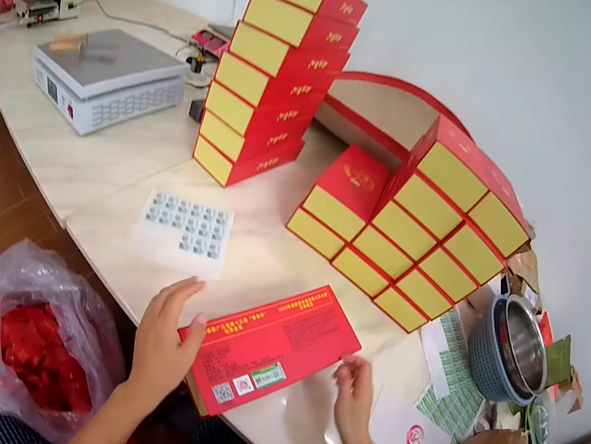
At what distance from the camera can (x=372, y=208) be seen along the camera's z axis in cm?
58.1

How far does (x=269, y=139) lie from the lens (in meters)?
0.66

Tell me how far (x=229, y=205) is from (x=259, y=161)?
0.13 metres

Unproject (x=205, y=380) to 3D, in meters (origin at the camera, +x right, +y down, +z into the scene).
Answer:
(-0.104, 0.191, 0.321)

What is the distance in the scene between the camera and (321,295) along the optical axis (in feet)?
1.60

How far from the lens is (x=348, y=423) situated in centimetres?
33.7

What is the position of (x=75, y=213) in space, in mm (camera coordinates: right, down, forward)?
(-397, -25, 451)

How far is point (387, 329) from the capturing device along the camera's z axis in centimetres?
59.8

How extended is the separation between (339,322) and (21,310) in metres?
0.93

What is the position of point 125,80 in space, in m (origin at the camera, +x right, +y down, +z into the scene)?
(-0.386, -0.355, 0.588)

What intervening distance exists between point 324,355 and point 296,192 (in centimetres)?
42.4

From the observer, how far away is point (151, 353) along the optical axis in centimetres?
26.8

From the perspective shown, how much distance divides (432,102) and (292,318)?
122.6 centimetres

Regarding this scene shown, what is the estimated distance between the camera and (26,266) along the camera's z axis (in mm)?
485

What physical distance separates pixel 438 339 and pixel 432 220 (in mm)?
293

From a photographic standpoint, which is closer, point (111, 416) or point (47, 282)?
point (111, 416)

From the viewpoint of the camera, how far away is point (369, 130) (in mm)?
755

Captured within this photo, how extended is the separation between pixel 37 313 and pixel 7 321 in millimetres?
116

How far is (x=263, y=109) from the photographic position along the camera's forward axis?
1.766 ft
